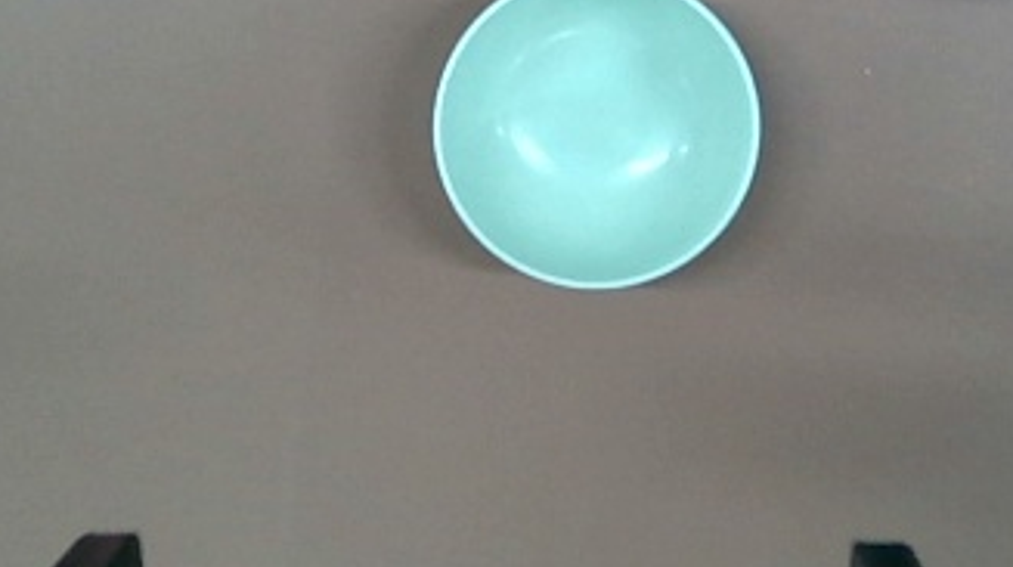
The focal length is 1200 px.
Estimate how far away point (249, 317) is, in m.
0.562
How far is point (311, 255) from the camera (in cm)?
55.9
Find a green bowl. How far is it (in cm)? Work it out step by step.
Pixel: (596, 103)
Edges: (435, 127), (757, 127)
Apparent size = 757 - 435 = 322 px
Actual size ~ 13.5 cm
Distance from the camera = focal length * actual size / apparent size = 1200 * 13.5 / 322 = 50.3 cm
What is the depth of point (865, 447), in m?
0.578
